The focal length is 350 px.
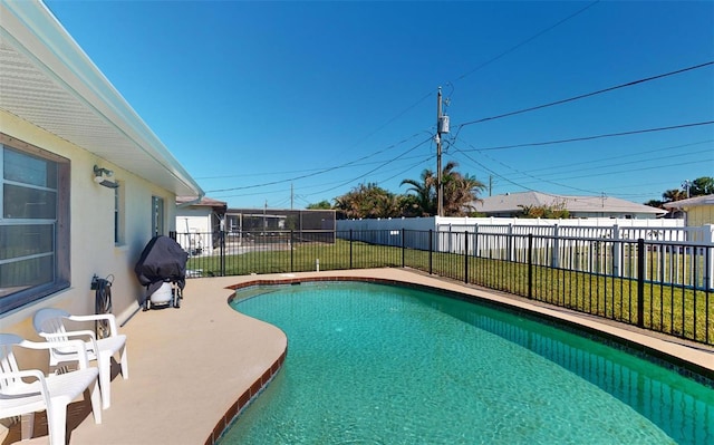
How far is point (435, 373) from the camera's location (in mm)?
4258

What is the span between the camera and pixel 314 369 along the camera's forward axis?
4332 mm

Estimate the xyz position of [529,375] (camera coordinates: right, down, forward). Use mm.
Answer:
(2045, 1813, 4168)

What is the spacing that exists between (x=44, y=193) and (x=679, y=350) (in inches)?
280

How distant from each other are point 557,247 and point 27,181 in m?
11.0

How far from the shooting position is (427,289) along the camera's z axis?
870 cm

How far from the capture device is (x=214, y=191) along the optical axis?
40.1 metres

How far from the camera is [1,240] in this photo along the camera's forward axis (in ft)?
9.37

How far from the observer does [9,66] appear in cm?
177

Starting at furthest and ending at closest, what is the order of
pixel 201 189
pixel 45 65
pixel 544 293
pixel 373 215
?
pixel 373 215 → pixel 201 189 → pixel 544 293 → pixel 45 65

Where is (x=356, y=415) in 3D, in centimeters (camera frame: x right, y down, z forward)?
(-1, 181, 329)

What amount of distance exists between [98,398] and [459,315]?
5.84 meters

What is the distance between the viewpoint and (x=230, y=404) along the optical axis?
3.00 metres

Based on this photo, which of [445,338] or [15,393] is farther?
[445,338]

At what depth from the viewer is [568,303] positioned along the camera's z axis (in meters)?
6.53

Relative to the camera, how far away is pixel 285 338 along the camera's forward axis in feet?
15.9

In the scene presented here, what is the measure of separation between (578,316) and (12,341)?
6830 millimetres

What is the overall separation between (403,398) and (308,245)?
18170 millimetres

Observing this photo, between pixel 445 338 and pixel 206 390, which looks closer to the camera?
pixel 206 390

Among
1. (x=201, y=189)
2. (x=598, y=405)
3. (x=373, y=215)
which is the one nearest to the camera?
(x=598, y=405)

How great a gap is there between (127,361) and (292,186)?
47.9 metres

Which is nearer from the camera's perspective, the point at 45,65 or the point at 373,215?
the point at 45,65

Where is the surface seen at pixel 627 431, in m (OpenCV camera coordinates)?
(2.35, 1.81, 3.06)
